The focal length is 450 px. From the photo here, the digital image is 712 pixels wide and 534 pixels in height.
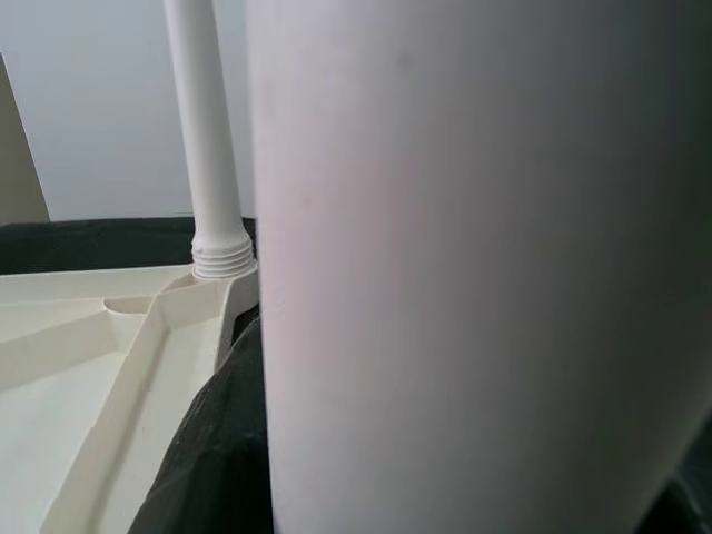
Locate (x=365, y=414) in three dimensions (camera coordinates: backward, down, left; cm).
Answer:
(-6.1, 2.0, -0.1)

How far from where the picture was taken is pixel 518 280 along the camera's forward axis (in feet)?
0.169

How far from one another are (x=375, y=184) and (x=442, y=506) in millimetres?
46

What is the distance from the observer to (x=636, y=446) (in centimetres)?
6.2

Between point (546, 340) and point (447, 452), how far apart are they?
0.80 inches

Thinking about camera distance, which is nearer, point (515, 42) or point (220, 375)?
point (515, 42)

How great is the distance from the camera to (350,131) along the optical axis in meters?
0.052

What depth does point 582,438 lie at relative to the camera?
6.0cm

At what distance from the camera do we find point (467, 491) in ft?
0.205

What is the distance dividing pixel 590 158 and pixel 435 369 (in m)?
0.030

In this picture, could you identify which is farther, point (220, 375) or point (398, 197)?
point (220, 375)

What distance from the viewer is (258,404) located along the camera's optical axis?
0.068 meters

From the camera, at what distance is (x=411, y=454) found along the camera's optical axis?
6.1 cm

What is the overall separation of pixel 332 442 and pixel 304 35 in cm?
5.3

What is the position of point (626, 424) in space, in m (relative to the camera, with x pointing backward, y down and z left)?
(-0.060, 0.022, -0.036)

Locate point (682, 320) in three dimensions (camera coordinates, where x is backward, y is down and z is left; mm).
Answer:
(-55, 7, -40)

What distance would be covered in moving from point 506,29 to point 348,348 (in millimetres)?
40

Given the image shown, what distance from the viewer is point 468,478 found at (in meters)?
0.062

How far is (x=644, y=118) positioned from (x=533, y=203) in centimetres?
1.4

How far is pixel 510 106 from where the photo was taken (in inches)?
1.83
